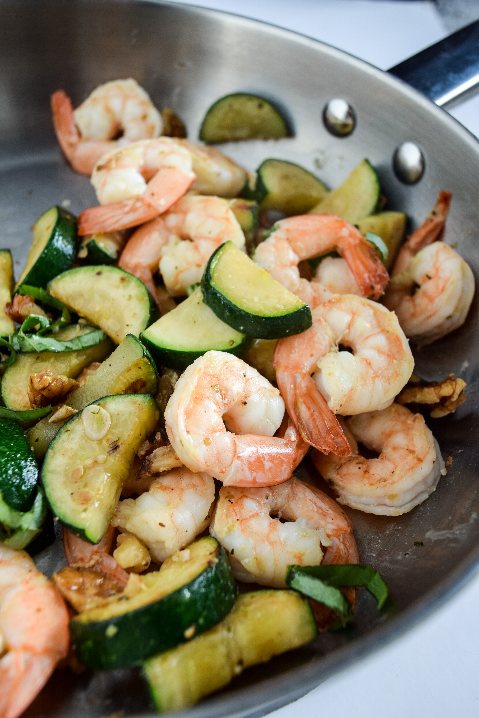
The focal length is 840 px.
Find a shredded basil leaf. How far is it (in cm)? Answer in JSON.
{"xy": [337, 581], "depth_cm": 24.5}
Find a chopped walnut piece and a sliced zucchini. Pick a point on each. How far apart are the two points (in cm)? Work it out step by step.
Chopped walnut piece: at (436, 395), depth ≈ 28.5 cm
Sliced zucchini: at (230, 647), depth ≈ 22.6 cm
Offset in the image plane ≈ 9.5 cm
Depth offset = 28.5 - 22.6 = 5.9 cm
Total distance = √(offset in the image plane² + depth offset²) = √(9.5² + 5.9²) = 11.2 cm
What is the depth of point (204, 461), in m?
0.244
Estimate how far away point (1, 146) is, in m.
0.371
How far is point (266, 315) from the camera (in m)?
0.270
